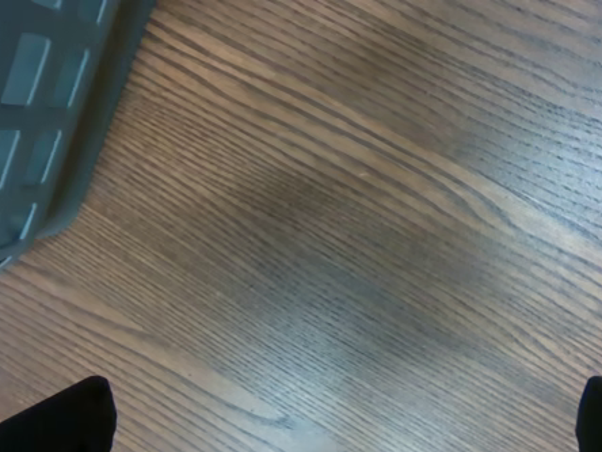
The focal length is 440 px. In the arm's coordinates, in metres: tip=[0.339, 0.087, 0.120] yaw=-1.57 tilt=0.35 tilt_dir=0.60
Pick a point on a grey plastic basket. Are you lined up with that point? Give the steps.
Grey plastic basket: at (16, 63)
Going straight down, the gripper lands at: (389, 271)
Error right in the image ≈ -0.134 m
Error up in the image ≈ 0.087 m
Image right, in the arm's axes = (cos(yaw), sin(yaw)) = (cos(-1.57), sin(-1.57)) = (0.001, -1.000)
Image up, in the arm's axes = (-sin(yaw), cos(yaw)) = (1.000, 0.001)
Move = error right × image right + error up × image up = -0.134 × (0.001, -1.000) + 0.087 × (1.000, 0.001) = (0.087, 0.134) m
New position = tip + move = (0.339, 0.087) + (0.087, 0.134) = (0.426, 0.221) m
Length of the move = √(0.087² + 0.134²) = 0.160 m
Lined up (within 0.02 m)? 0.160 ≥ 0.02, so no
